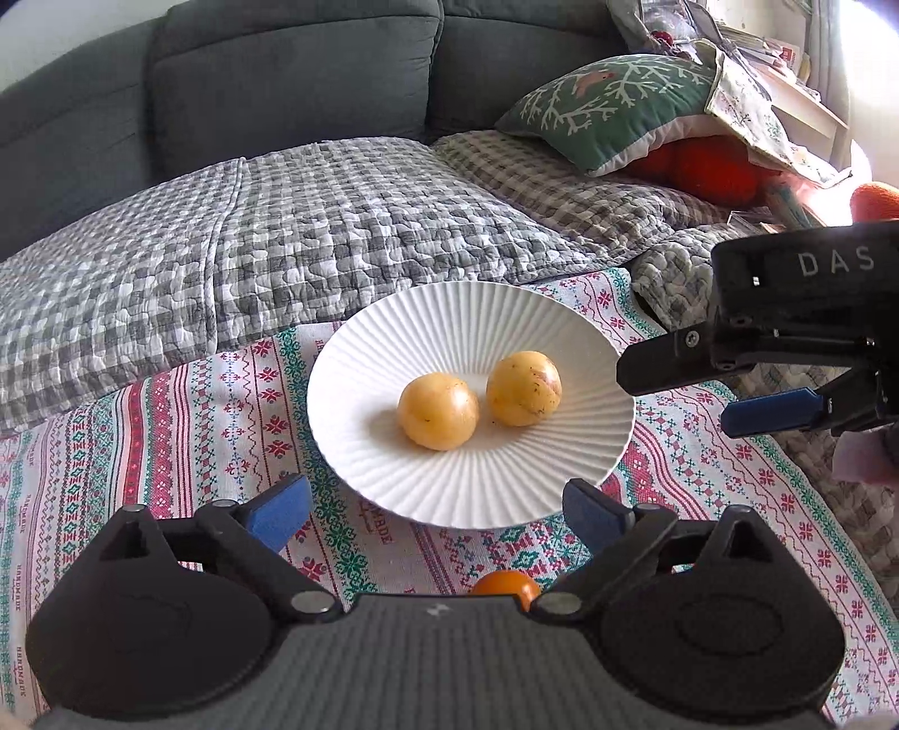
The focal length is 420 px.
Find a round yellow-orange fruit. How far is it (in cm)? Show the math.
Position in the image: (438, 411)
Edges: (400, 396), (475, 426)
Apparent size = √((475 − 400)² + (426 − 396)²) = 81 px
Physical size ≈ 4.8 cm
Depth = focal length × physical size / apparent size = 420 × 4.8 / 81 = 24.9 cm
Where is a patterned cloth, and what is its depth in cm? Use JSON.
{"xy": [217, 427], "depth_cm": 27.2}
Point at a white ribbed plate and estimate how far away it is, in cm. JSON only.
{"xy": [507, 477], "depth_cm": 23.5}
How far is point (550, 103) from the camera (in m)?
0.501
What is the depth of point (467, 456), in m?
0.260
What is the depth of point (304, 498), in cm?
13.5
